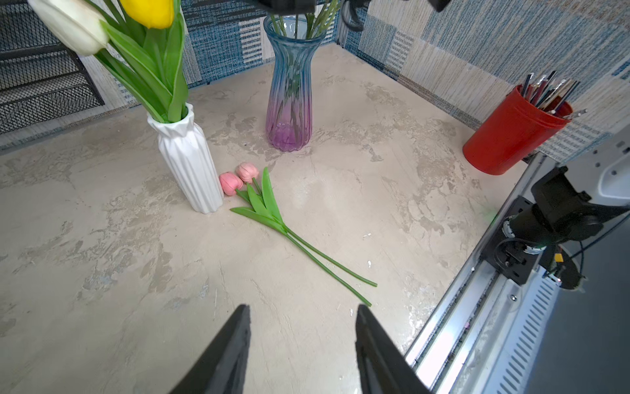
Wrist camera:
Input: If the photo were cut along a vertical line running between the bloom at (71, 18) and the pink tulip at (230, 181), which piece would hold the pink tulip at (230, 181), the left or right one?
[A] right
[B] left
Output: A
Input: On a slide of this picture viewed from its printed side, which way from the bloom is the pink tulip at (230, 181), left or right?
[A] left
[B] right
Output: B
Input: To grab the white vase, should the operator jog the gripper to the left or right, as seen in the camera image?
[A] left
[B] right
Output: A
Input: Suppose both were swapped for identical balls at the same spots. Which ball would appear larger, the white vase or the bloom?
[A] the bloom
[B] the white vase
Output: A
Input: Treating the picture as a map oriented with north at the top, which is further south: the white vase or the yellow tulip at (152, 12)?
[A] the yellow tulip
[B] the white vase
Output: B
